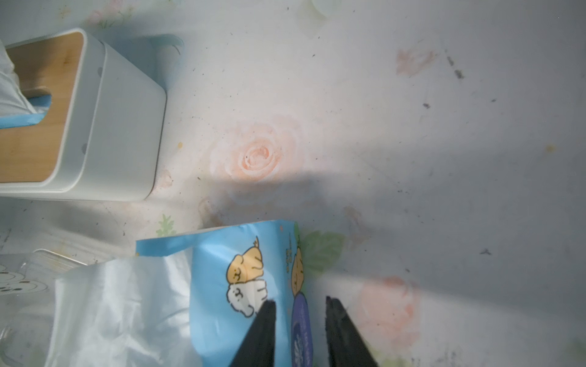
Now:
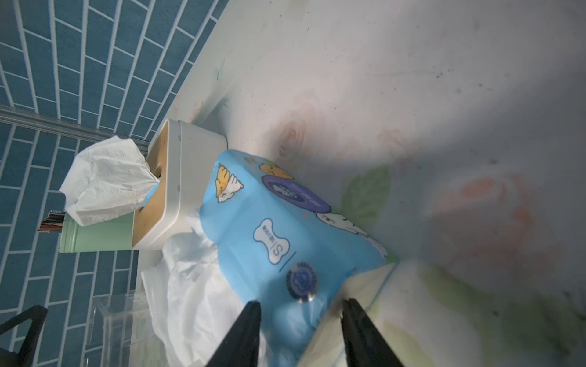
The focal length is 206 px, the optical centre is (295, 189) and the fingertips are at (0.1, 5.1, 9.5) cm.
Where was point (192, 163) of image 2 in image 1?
[114, 117]
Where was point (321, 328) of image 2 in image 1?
out of view
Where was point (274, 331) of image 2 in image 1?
out of view
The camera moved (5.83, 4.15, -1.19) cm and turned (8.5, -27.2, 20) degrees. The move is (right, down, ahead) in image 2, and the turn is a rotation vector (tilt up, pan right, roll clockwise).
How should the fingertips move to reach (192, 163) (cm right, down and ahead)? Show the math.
Same point in image 1: (114, 117)
Lens distortion: small
Without the rotation = (114, 117) rotated by (-8.5, 27.2, -20) degrees = (239, 197)
Parallax in x = 239 - 192 = 47 px
Pixels from centre = 239 - 295 = -56 px
Depth = (focal length * move right - pixels from centre * move ahead) / parallax = (206 * 5.83 - (-56) * (-1.19)) / 47 = (1200.98 - 66.64) / 47 = 1134.34 / 47 = 24.1 cm
Right of the camera ≈ -12.1 cm
Down from the camera ≈ -2.8 cm
From the fingertips = (right, down, depth) - fingertips = (-12.1, -2.8, 24.1) - (0.1, 5.1, 9.5) = (-12.2, -7.9, 14.6) cm
Between the fingers? no
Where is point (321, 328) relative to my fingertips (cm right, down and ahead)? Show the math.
Same point in image 1: out of view, so can't triangulate
Depth ≈ 7.6 cm
Right of the camera ≈ 0.9 cm
Down from the camera ≈ 4.7 cm
From the fingertips = (right, down, depth) - fingertips = (0.9, 4.7, 7.6) - (0.1, 5.1, 9.5) = (0.8, -0.4, -1.9) cm
Between the fingers? maybe
